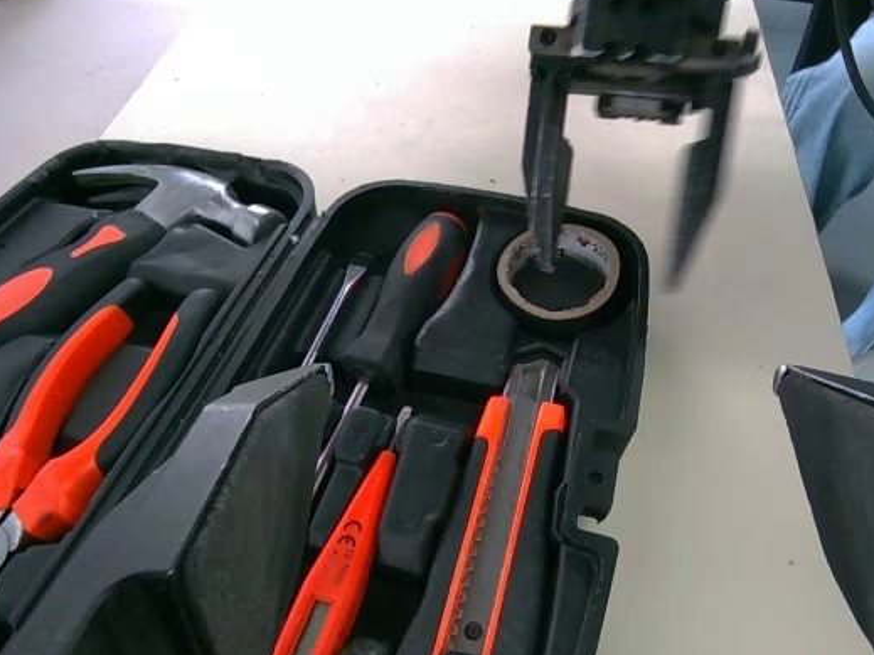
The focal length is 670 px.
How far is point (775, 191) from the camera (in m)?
0.33
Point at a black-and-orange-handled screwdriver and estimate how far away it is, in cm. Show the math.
Position in the image: (426, 266)
Endpoints: (358, 337), (406, 362)
Size in the image = sqrt((406 - 358)^2 + (362 - 337)^2) = 54 px
Physical size: about 2.0 cm
Distance from the camera = focal length * physical size / size in the image = 670 * 2.0 / 54 = 24.8 cm
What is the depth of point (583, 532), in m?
0.19
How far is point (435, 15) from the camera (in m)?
0.45
